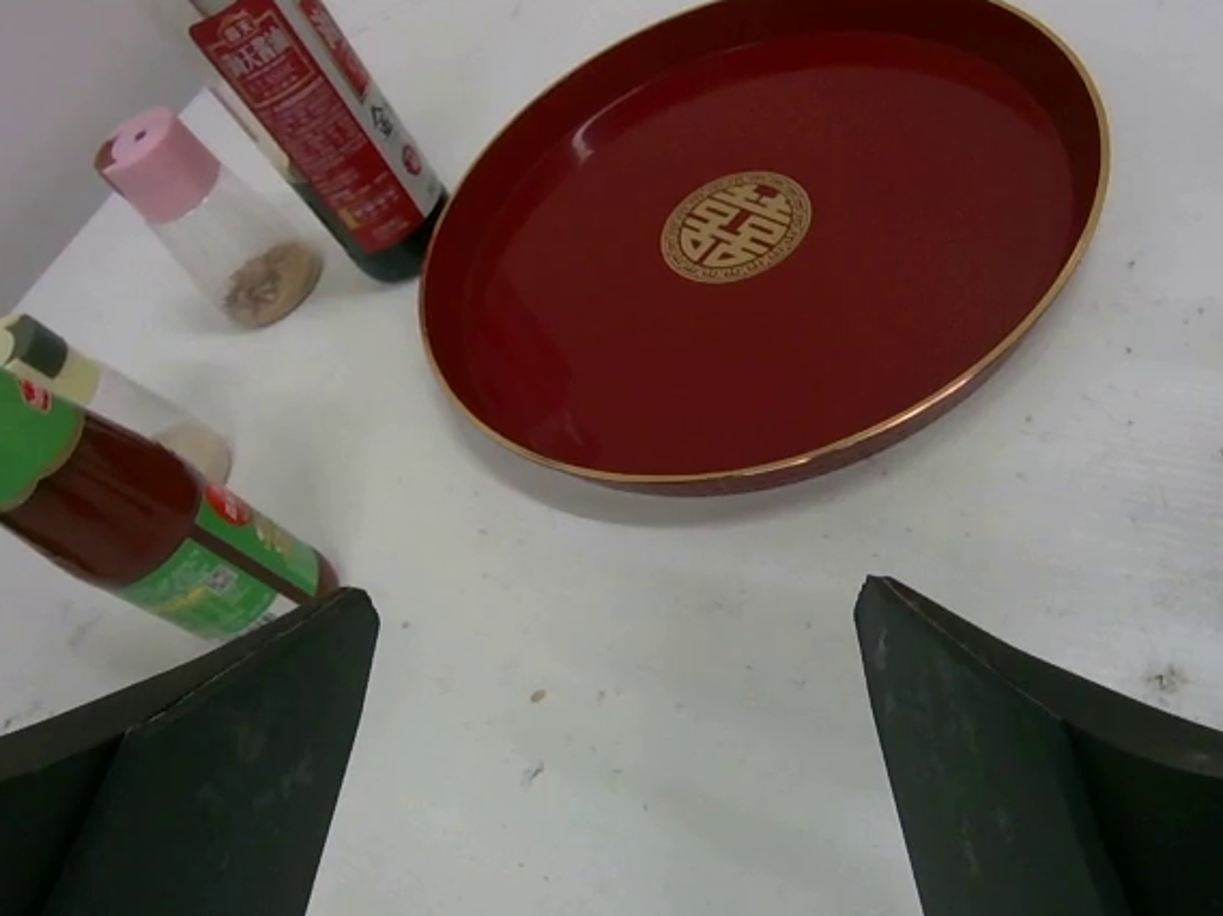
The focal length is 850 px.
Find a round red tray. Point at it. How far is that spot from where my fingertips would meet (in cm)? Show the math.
Where the fingertips would meet: at (613, 601), depth ≈ 14.9 cm
Round red tray: at (779, 224), depth ≈ 37.8 cm
Ahead = object depth - fingertip depth = 37.8 - 14.9 = 22.9 cm
Right of the fingertips ≈ 6.6 cm
Down from the fingertips ≈ -13.8 cm
Total distance = sqrt(ahead^2 + right^2 + down^2) = sqrt(22.9^2 + 6.6^2 + (-13.8)^2) = 27.5 cm
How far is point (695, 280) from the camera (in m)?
0.377
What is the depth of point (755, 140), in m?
0.412
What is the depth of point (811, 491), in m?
0.310
